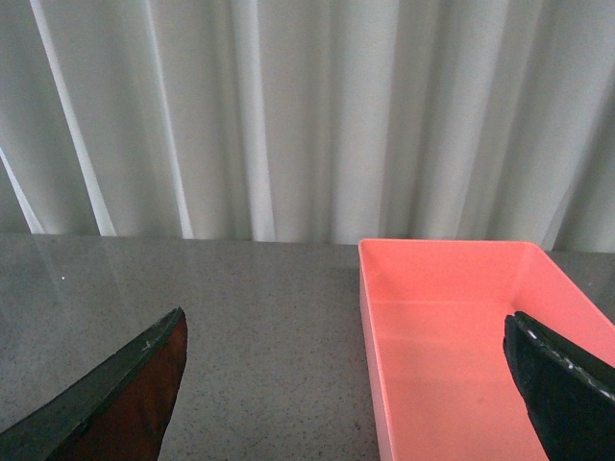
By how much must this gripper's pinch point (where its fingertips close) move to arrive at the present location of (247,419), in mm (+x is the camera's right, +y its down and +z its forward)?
(-72, 174, 306)

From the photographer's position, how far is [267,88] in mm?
581

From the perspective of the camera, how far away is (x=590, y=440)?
0.241ft

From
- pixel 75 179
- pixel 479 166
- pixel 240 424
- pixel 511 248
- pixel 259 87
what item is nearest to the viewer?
pixel 240 424

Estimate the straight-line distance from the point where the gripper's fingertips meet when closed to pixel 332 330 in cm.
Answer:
43.8

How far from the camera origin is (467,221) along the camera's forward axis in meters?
0.700

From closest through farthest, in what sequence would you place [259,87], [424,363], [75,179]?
1. [424,363]
2. [259,87]
3. [75,179]

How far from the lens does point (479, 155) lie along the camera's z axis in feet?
2.069

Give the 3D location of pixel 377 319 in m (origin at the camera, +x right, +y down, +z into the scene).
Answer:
(0.098, 0.119, 0.542)

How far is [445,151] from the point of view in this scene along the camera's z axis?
640mm

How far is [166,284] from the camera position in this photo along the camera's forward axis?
24.39 inches

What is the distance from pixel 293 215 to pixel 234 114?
0.207 meters

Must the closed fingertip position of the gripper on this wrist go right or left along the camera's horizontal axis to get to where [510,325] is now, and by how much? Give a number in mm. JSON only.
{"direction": "right", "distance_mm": 44}

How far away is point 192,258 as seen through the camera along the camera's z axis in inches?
27.06

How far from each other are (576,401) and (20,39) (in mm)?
802

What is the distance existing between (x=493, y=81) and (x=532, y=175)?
18.9 cm

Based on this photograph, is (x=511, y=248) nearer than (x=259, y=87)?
Yes

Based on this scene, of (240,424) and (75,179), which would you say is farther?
(75,179)

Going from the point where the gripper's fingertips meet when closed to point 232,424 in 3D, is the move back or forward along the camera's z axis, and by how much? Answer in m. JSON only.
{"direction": "forward", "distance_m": 0.301}

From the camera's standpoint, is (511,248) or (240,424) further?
(511,248)

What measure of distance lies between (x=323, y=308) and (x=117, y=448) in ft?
1.649

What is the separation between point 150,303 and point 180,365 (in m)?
0.530

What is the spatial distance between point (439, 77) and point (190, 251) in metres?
0.520

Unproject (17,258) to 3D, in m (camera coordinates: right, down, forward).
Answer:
(-0.526, 0.043, 0.686)

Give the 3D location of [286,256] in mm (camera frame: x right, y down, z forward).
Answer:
(-38, 39, 695)

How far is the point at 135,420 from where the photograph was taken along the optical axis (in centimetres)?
7.6

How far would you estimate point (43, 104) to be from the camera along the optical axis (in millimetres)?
650
